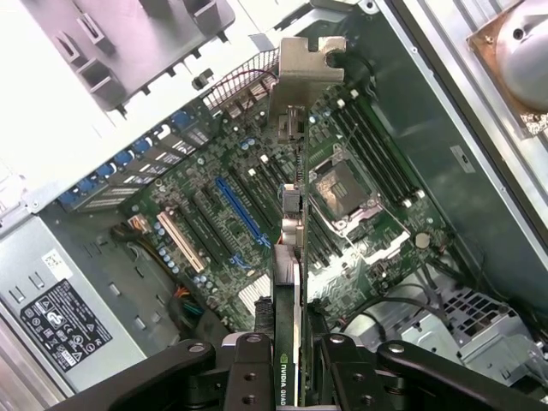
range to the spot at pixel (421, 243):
427 millimeters
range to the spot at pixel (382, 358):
101 millimeters
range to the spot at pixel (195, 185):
418 millimeters
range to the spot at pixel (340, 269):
428 millimeters
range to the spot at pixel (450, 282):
453 millimeters
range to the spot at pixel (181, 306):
372 millimeters
